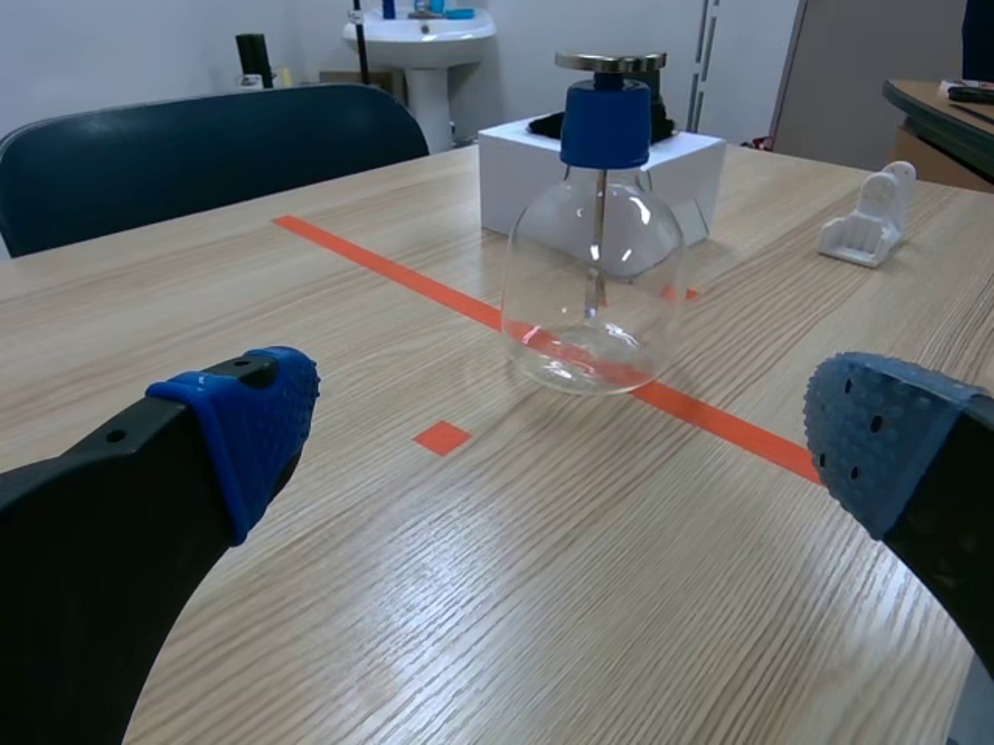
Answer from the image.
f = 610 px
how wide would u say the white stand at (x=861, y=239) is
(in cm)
Something like 4.2 centimeters.

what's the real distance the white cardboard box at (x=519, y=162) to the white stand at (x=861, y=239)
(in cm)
I get 26.7 centimeters.

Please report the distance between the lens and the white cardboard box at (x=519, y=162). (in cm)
Depth: 45.5 centimeters.

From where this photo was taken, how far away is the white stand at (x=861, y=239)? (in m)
That's 0.463 meters.

